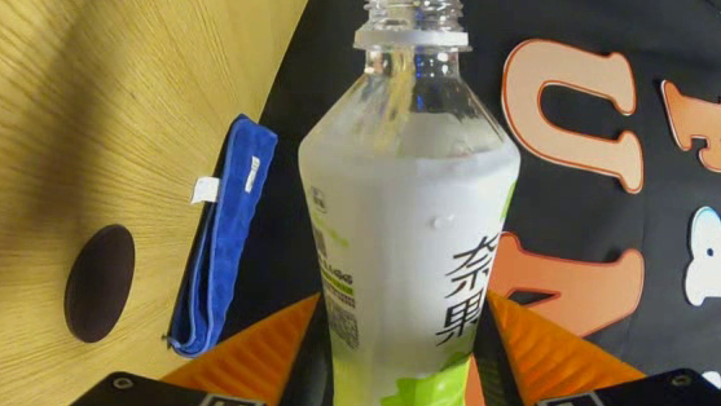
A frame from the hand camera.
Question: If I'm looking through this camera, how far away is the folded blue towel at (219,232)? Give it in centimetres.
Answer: Approx. 40.5 cm.

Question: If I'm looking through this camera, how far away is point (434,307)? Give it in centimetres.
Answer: Approx. 10.0 cm.

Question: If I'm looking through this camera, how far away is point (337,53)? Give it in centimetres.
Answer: Approx. 56.7 cm.

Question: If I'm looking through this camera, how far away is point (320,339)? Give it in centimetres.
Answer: Approx. 12.2 cm.

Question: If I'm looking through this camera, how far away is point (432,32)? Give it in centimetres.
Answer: Approx. 8.0 cm.

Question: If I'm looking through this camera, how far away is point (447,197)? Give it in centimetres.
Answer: Approx. 8.1 cm.

